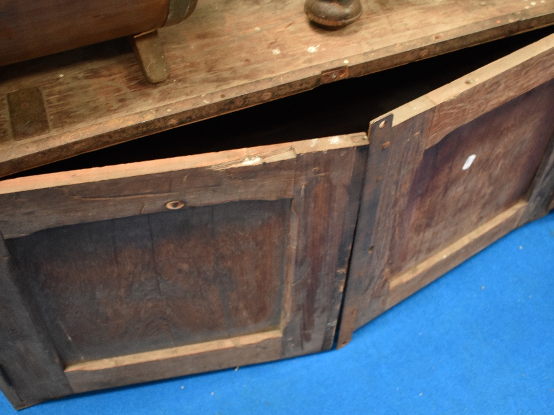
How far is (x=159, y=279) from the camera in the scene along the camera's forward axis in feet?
4.22

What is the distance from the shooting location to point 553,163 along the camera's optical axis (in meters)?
1.70

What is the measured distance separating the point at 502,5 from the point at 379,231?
60 centimetres

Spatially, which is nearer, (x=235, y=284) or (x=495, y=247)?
(x=235, y=284)

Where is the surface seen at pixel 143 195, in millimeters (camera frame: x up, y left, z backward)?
(22, 237, -1080)

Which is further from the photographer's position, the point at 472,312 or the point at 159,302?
the point at 472,312

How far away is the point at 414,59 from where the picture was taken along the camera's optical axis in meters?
1.32

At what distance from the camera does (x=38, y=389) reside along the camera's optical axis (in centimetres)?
146

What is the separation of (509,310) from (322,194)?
2.81 feet

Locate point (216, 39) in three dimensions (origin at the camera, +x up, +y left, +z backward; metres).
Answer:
(0.36, 0.13, -1.32)

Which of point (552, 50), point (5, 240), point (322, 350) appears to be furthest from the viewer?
point (322, 350)

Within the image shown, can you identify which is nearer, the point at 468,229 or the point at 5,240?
the point at 5,240

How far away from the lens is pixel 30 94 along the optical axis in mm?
1203

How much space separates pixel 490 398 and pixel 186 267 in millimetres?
868

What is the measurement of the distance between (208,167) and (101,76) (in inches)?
14.1

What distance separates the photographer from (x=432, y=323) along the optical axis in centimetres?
171

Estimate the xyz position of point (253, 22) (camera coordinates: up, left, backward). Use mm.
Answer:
(414, 51, -1364)

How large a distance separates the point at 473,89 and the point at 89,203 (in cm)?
76

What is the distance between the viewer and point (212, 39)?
1.32 metres

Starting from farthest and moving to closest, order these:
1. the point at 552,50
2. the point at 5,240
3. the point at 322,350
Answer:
the point at 322,350 → the point at 552,50 → the point at 5,240

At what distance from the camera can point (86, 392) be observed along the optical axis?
1.55m

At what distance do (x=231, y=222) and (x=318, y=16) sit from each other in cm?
50

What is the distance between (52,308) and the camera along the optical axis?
1.28m
